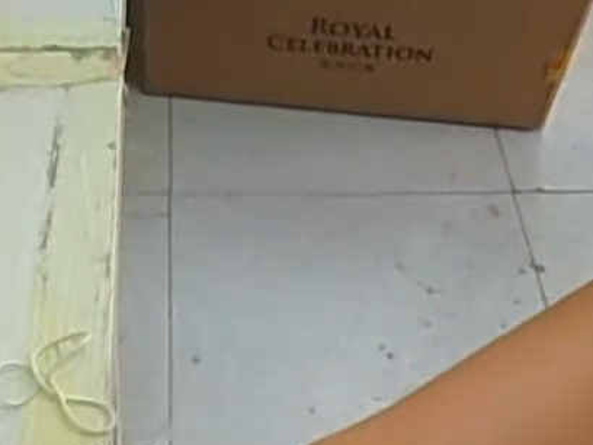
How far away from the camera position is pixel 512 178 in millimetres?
1359

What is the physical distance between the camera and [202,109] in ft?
4.63

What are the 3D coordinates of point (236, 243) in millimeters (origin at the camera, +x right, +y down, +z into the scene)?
(-77, 27, 1286)

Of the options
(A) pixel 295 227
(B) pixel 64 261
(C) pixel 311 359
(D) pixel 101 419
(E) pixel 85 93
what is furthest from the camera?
(A) pixel 295 227

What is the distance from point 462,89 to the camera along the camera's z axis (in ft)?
4.59

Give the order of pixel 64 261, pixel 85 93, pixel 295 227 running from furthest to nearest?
pixel 295 227 > pixel 85 93 > pixel 64 261

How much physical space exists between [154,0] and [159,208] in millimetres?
268

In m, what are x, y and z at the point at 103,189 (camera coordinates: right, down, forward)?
(-0.072, -0.012, 0.372)

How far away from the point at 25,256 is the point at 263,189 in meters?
1.00

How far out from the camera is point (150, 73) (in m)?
1.38

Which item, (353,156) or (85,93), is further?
(353,156)

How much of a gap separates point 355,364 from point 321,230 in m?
0.21

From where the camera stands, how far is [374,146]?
1405mm

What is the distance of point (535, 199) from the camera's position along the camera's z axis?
134.2 cm

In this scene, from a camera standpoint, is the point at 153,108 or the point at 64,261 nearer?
the point at 64,261

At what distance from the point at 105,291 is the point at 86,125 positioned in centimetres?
7.9

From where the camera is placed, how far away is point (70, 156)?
0.38m

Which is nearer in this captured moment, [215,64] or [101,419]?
[101,419]

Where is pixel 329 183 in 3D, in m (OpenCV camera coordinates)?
(0.041, -0.051, 1.364)

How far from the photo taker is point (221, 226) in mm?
1304

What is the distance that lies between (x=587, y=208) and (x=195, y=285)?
50.8 centimetres

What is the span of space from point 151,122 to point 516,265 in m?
0.51

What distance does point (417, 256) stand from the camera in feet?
4.21
